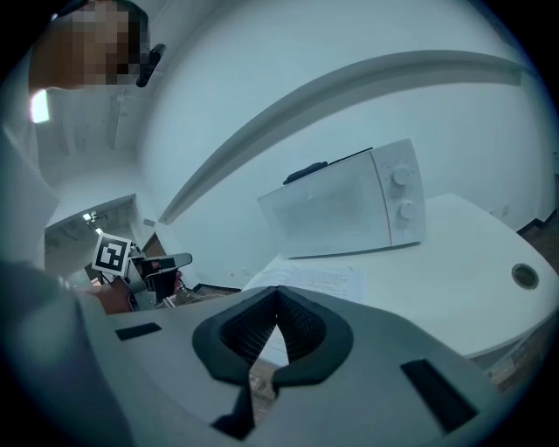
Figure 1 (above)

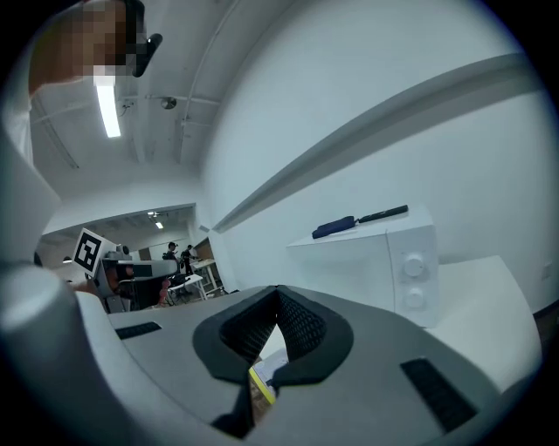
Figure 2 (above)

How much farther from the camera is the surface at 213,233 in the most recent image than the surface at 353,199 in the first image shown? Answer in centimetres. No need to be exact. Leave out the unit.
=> 232
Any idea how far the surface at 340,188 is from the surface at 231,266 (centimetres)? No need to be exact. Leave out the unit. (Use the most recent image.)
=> 257
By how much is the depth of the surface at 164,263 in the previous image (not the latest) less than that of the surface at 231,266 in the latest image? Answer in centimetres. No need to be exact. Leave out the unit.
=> 239
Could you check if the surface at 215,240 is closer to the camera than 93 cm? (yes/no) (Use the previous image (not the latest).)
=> No
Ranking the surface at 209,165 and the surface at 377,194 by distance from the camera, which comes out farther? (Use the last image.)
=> surface at 209,165
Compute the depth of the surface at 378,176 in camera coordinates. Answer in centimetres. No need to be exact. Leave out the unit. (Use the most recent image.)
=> 60
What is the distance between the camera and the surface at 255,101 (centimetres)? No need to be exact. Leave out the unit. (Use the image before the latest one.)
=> 62
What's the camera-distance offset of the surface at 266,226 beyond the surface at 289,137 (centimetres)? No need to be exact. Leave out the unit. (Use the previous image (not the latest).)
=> 32
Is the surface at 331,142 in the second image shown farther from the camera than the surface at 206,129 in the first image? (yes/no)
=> No
